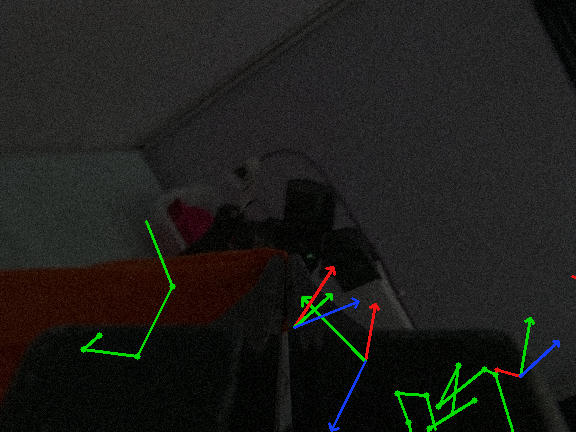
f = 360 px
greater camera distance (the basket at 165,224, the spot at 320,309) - the basket at 165,224
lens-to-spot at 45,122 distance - 62.8 cm
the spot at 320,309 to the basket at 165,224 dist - 71.1 cm
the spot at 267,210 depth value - 96.1 cm
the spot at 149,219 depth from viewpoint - 85.7 cm
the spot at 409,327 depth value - 52.7 cm
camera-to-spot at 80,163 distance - 75.9 cm
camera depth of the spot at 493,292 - 85.9 cm
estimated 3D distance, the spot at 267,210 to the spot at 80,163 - 44.2 cm
